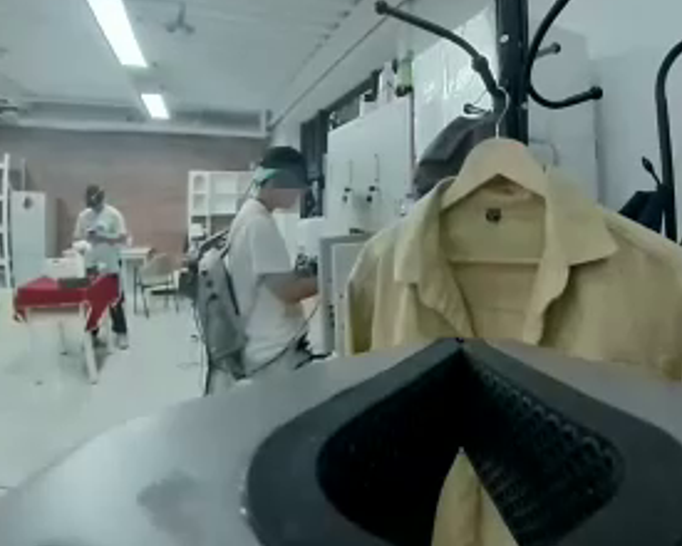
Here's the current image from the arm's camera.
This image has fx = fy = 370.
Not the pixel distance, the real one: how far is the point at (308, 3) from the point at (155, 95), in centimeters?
I'd say 219.6 cm.
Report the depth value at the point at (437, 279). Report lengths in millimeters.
Estimated at 468 mm.
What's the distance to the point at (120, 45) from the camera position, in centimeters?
Roughly 223.1 cm.
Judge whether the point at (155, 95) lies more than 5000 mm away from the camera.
Nope
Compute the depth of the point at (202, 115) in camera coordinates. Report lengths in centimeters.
About 424.7 cm.
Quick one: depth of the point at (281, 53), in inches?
126.4 in from the camera.
